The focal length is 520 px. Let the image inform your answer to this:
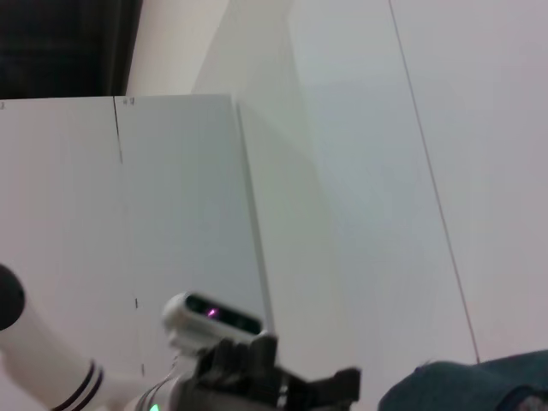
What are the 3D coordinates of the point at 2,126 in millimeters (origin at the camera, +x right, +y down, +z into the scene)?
(-727, -212, 1372)

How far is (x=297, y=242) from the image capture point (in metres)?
1.215

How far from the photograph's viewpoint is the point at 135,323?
1.328 meters

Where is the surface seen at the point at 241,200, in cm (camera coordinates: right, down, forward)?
(-11.0, -1.8, 146.7)

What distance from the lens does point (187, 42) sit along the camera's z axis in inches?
76.72

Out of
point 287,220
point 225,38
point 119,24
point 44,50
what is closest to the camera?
point 287,220

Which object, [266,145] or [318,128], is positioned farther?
[266,145]

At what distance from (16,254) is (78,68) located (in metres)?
2.694

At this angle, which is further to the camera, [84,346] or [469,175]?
[84,346]

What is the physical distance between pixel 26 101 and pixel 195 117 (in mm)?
446

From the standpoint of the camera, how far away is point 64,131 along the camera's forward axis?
1.408 metres

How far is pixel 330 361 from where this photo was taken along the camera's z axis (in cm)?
110.3

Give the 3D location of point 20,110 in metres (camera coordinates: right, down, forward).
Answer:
(-0.690, -0.259, 1.393)

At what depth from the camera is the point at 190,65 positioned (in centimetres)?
193.6

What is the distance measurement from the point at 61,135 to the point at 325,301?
842mm

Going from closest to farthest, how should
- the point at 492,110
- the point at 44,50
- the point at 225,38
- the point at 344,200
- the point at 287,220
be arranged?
the point at 492,110 < the point at 344,200 < the point at 287,220 < the point at 225,38 < the point at 44,50

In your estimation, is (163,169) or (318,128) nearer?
(318,128)

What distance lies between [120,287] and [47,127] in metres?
0.474

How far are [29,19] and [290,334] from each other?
327.4cm

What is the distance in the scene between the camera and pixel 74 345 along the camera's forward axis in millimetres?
1273

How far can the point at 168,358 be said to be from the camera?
4.351ft

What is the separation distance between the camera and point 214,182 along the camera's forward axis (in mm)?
1465

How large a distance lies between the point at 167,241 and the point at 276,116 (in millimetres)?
449
